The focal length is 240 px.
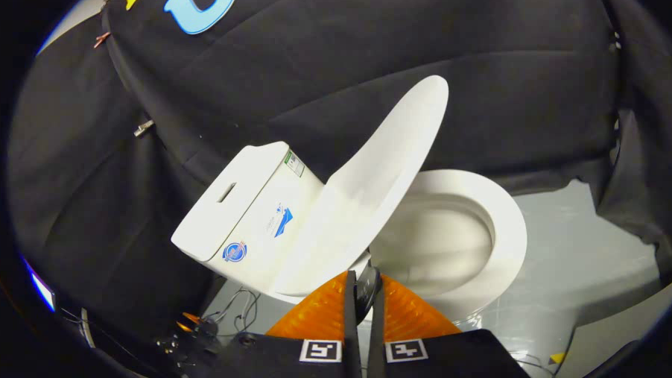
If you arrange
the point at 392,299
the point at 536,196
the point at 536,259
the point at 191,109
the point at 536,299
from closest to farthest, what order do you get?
the point at 392,299 < the point at 536,299 < the point at 536,259 < the point at 536,196 < the point at 191,109

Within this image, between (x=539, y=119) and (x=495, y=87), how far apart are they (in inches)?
7.68

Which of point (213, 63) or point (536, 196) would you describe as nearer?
point (536, 196)

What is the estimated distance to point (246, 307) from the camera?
1.064 meters

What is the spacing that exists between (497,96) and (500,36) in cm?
20.6

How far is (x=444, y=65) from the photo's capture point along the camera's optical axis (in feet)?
1.730

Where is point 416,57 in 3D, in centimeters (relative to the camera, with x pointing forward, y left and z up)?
(53.7, -20.6, 40.2)

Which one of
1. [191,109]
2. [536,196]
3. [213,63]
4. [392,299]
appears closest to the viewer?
[392,299]

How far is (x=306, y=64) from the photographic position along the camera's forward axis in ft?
2.154

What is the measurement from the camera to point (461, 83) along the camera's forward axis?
0.547 meters

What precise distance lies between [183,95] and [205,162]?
46.7 centimetres

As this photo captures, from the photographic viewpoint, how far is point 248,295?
3.699 ft

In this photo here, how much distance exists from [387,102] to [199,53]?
764mm

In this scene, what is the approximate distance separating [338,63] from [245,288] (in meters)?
1.272

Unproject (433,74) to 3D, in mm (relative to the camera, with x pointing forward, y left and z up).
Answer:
(558, -259, 360)

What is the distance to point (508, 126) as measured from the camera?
59.0 centimetres

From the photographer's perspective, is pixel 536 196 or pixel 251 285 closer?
pixel 251 285

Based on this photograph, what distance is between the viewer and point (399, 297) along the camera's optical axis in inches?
4.24

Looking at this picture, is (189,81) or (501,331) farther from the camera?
(189,81)

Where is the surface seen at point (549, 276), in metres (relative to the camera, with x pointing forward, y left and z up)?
(0.406, -0.533, -0.272)

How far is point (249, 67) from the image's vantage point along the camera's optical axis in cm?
71.5

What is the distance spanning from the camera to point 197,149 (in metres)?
1.185

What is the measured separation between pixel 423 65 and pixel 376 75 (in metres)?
0.140
